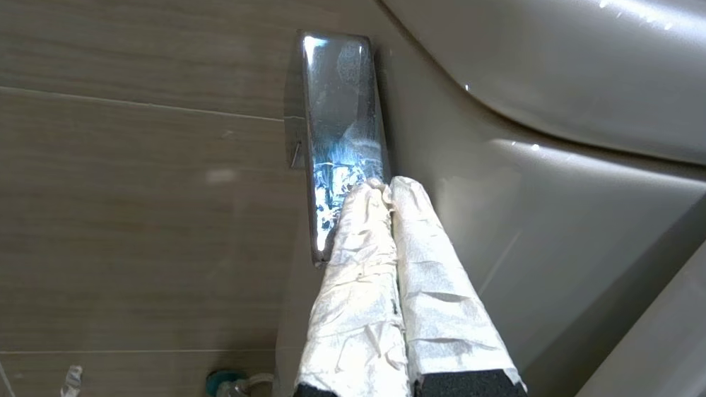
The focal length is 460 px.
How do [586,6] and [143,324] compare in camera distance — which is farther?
[143,324]

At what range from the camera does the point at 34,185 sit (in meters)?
0.36

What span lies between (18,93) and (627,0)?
369 mm

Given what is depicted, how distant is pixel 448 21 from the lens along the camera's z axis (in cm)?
11.5

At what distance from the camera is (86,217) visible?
394 mm

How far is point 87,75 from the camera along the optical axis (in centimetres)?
32.1

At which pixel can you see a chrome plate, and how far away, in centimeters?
(341, 116), 15.1 centimeters

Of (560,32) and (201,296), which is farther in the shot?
(201,296)

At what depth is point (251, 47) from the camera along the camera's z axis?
13.13 inches

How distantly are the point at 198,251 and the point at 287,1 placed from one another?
246mm

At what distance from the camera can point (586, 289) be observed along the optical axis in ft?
0.41

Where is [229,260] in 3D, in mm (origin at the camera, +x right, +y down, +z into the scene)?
(-124, 62, 455)

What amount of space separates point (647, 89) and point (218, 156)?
13.28 inches

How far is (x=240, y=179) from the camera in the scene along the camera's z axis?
1.315 ft

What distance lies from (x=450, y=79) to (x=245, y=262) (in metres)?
0.38

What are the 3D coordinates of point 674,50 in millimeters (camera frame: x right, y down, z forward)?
(60, -28, 88)

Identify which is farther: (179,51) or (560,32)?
(179,51)

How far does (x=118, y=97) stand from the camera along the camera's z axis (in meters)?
0.34
